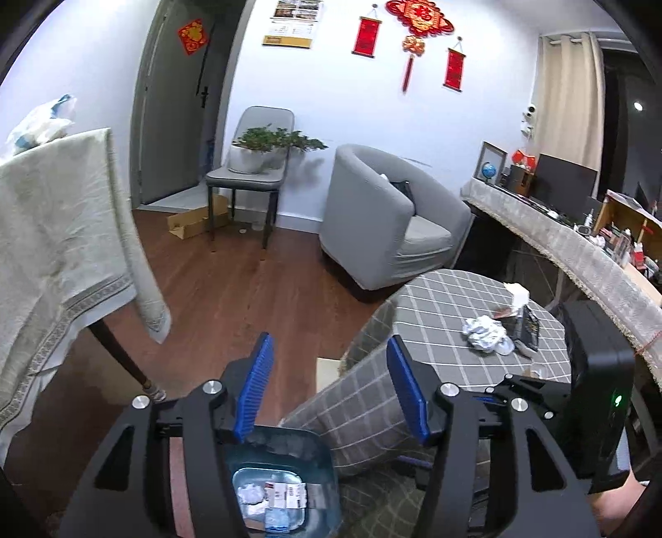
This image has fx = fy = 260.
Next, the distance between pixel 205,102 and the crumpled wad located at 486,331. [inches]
112.6
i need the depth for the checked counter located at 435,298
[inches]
15.3
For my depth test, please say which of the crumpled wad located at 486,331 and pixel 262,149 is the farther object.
pixel 262,149
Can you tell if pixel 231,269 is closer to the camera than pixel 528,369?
No.
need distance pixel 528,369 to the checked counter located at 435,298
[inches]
7.8
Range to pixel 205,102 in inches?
75.9
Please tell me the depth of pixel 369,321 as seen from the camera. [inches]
18.3
